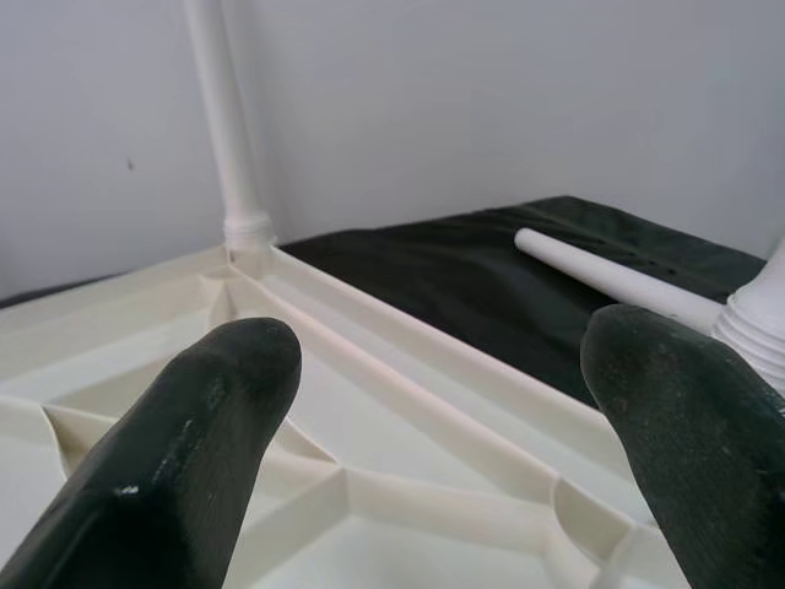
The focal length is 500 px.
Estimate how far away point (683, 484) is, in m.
0.07
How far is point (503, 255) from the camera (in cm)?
54.8
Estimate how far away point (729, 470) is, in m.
0.06
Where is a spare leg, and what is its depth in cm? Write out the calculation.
Position in the image: (615, 279)
Opposite edges: (609, 296), (621, 265)
Size in the image = sqrt((621 - 609)**2 + (296 - 265)**2) = 33 px
Physical size ~ 3.0 cm
Distance from the camera = focal length * physical size / size in the image = 500 * 3.0 / 33 = 45.5 cm
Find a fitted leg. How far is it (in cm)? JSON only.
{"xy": [227, 123], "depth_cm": 47.2}
